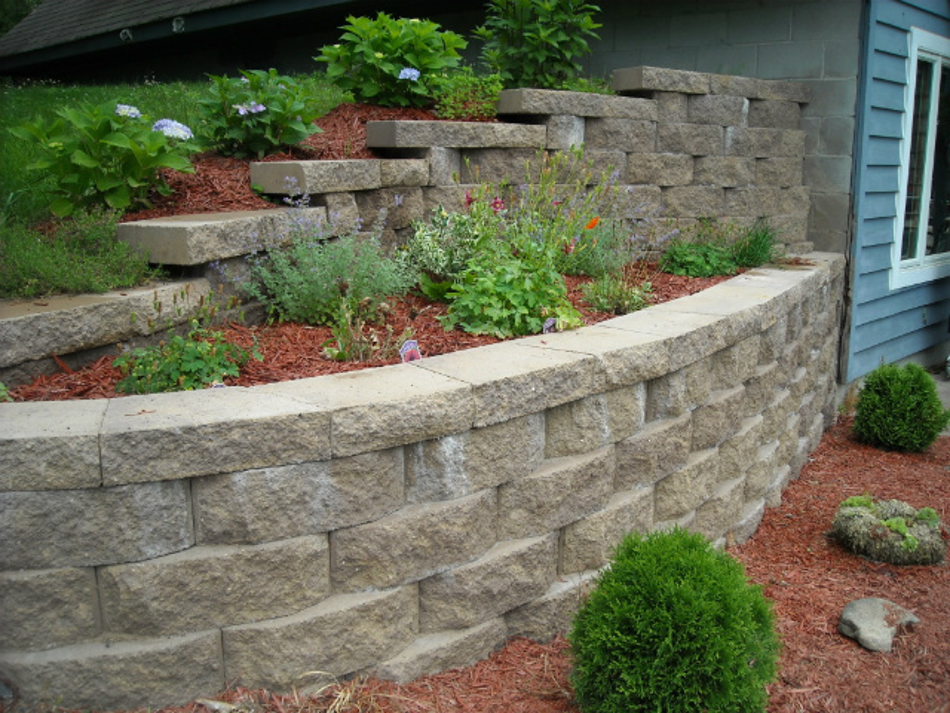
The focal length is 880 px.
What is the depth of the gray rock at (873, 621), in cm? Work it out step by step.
Endpoints: (838, 630), (918, 619)
Real size ≈ 34.2 cm
Size in pixels = √((918 - 838)² + (630 - 619)²) = 81 px
Distance = focal length × real size / size in pixels = 880 × 34.2 / 81 = 371.6 cm
